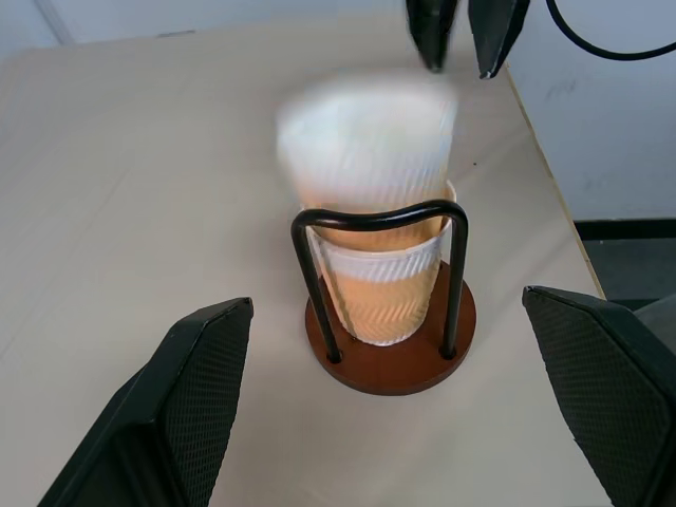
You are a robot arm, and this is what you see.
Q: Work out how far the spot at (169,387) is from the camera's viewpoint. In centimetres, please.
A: 6.4 cm, roughly.
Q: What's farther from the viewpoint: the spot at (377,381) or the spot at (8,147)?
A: It would be the spot at (8,147).
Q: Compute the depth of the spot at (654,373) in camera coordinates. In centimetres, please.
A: Roughly 6.2 cm.
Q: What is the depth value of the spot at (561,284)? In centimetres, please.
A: Estimated at 26.7 cm.
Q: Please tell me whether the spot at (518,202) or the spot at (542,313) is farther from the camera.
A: I think the spot at (518,202).
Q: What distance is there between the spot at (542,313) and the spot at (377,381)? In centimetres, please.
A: Around 15.0 cm.
